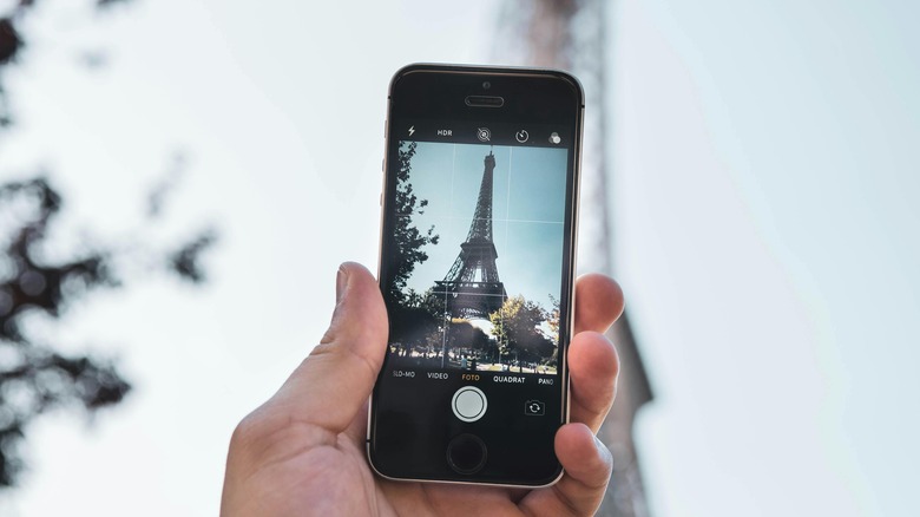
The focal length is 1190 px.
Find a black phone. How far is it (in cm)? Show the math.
Position in the image: (477, 274)
Endpoints: (466, 479), (487, 69)
Size in the image = sqrt((487 - 466)**2 + (479 - 69)**2) = 411 px
True size ~ 12.3 cm
Distance from the camera = focal length * true size / size in the image = 1190 * 12.3 / 411 = 35.6 cm
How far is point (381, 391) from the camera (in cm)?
35.0
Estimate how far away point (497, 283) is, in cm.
35.5
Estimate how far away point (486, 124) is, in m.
0.367
